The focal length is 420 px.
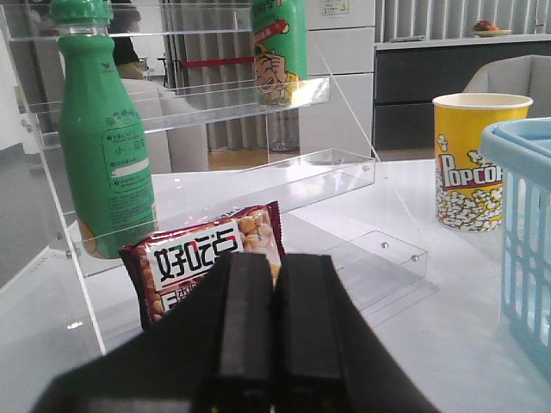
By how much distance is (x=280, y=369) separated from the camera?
0.07 metres

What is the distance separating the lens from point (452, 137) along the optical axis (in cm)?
55.7

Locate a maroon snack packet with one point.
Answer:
(207, 262)

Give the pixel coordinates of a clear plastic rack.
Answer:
(216, 184)

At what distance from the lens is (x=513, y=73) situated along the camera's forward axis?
1583mm

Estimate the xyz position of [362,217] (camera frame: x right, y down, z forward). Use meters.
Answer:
(0.134, 0.047, 0.662)

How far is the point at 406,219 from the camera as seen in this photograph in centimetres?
64.2

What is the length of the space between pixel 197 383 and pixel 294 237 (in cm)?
55.1

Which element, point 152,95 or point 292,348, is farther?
point 152,95

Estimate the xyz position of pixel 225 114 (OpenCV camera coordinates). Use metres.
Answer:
(-0.055, -0.080, 0.458)

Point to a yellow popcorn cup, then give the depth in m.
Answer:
[473,164], 0.552 m

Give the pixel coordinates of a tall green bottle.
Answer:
(99, 138)

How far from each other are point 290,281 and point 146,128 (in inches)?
13.74

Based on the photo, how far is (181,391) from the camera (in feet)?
0.20

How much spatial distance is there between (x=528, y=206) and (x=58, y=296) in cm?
49.1

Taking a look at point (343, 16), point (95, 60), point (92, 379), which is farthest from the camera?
point (343, 16)

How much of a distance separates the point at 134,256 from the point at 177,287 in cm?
4.1

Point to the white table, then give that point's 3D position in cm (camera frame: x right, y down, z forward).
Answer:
(448,336), at (16.0, 13.9, 39.5)

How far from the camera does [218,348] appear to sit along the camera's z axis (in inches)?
2.96

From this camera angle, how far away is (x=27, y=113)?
0.37 metres

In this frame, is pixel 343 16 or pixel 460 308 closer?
pixel 460 308

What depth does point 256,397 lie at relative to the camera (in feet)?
0.23
